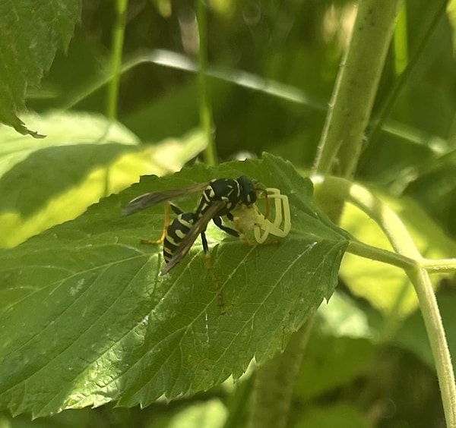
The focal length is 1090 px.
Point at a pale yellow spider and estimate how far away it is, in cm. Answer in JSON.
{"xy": [259, 220], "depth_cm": 13.7}
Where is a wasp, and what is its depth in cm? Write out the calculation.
Pixel: (202, 215)
Endpoints: (123, 215), (261, 184)
Span in pixels = √((261 − 123)² + (215 − 184)²) = 141 px
True span ≈ 1.8 cm
Depth = focal length × true span / span in pixels = 1090 × 1.8 / 141 = 13.9 cm
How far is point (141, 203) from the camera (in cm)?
13.4
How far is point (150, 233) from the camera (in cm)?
13.7
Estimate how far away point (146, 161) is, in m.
0.167
